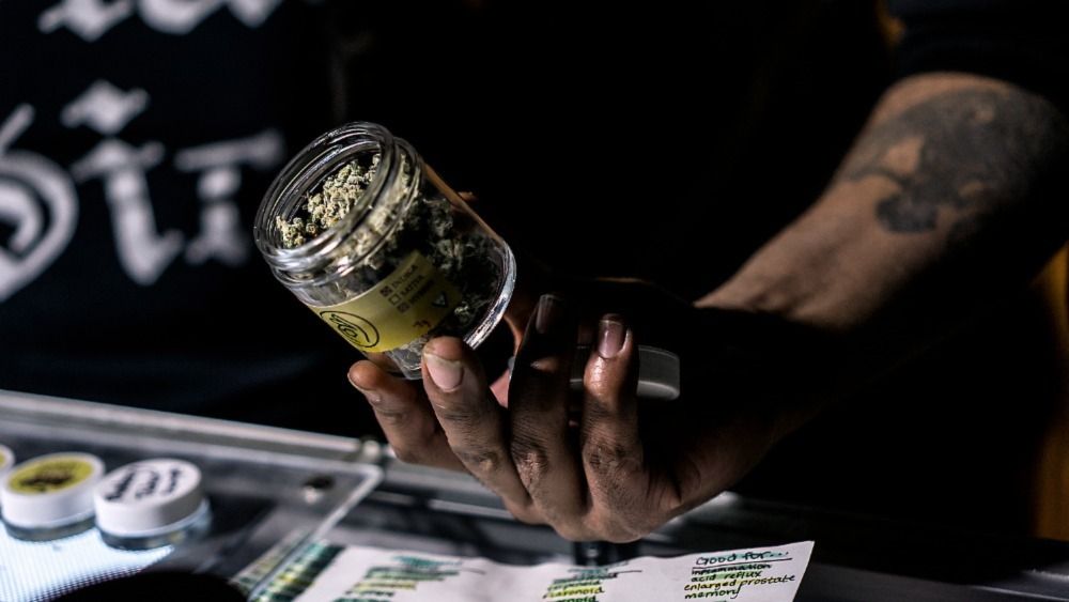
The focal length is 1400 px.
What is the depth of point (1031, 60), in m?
0.697
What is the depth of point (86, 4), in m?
0.729
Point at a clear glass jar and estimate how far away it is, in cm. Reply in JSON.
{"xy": [384, 248], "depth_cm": 44.3}
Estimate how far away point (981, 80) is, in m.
0.711
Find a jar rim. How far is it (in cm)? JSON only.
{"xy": [307, 183], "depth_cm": 48.9}
